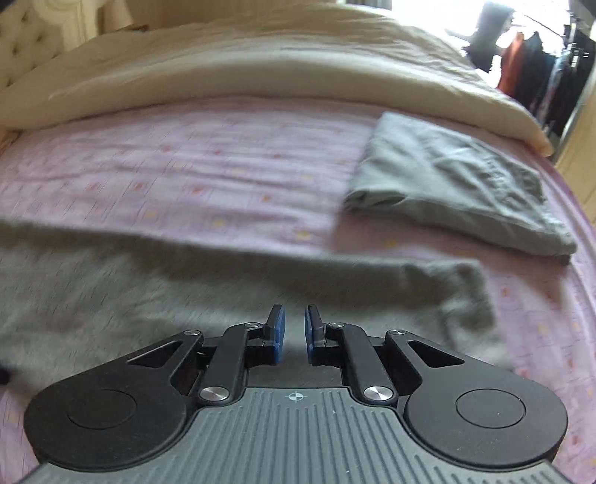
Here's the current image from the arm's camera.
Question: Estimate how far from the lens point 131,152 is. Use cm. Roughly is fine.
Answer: 35 centimeters.

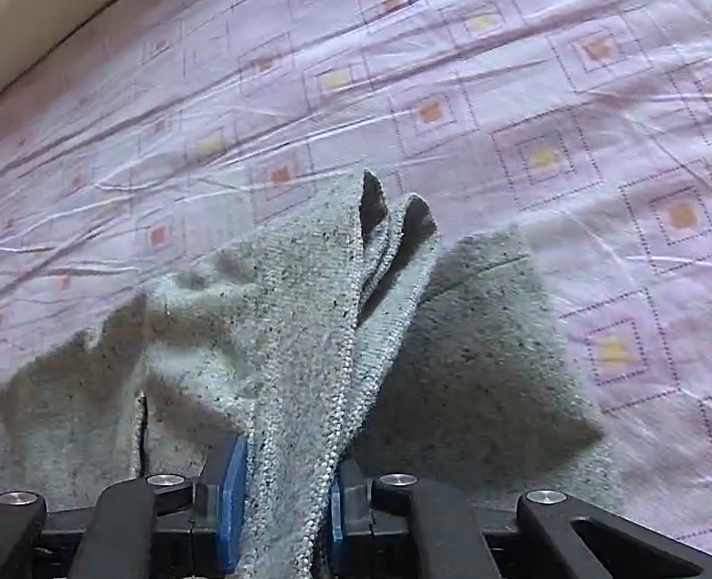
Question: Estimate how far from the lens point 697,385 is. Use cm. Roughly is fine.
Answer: 21 centimeters.

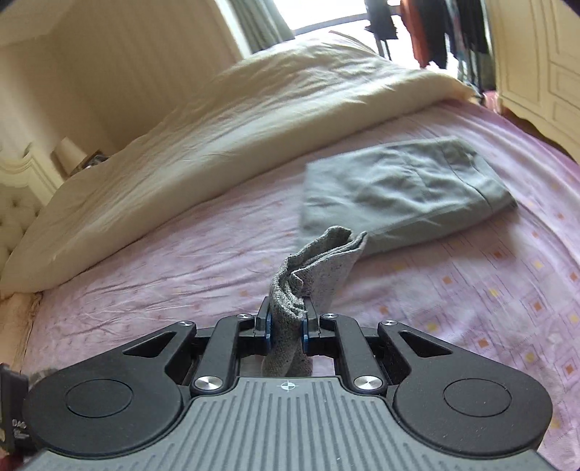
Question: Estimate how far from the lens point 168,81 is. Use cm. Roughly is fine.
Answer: 165 centimeters.

